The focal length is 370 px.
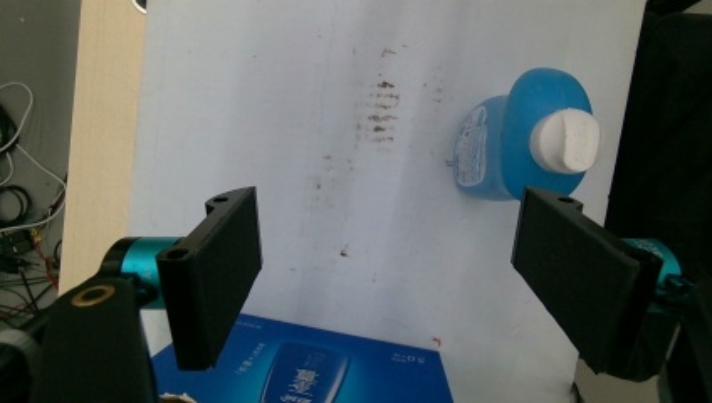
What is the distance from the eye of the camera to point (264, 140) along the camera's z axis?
15.30 inches

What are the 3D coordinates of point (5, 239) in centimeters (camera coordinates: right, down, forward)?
(-112.8, 12.1, 116.6)

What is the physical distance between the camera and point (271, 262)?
396 mm

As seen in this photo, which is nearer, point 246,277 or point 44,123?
point 246,277

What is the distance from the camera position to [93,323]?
0.057m

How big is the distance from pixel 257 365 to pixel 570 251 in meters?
0.290

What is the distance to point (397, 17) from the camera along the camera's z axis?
37.0cm

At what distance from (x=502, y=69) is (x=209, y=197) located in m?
0.336

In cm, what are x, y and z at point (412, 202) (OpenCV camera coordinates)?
(5.8, 0.1, 38.0)

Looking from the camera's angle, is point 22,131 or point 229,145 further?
point 22,131

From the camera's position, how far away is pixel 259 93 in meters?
0.386

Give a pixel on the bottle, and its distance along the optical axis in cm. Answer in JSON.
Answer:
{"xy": [491, 140], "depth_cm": 24.2}

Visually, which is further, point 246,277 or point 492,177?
point 492,177

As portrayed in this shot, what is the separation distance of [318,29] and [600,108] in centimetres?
29.6

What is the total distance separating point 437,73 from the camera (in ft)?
1.215

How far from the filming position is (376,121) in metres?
0.378

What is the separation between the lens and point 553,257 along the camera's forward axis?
3.50 inches

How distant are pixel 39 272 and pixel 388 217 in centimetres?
133.4
